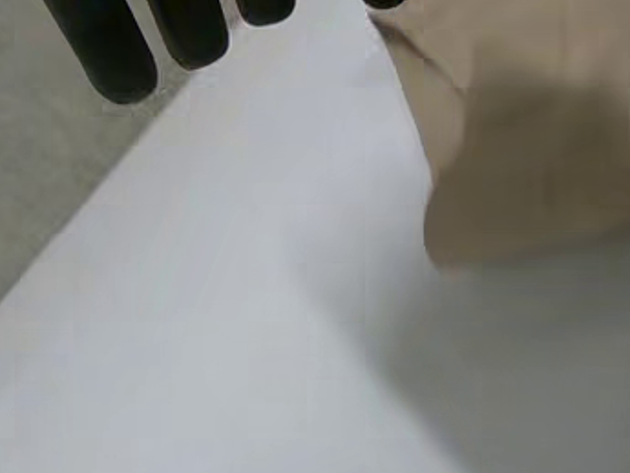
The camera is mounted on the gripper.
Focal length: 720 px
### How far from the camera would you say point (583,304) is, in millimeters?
Approx. 206 millimeters

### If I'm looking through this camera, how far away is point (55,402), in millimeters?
Approx. 433 millimeters

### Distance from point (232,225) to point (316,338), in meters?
Approx. 0.128 meters

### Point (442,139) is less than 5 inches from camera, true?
Nope

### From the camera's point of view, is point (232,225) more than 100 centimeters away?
Nope

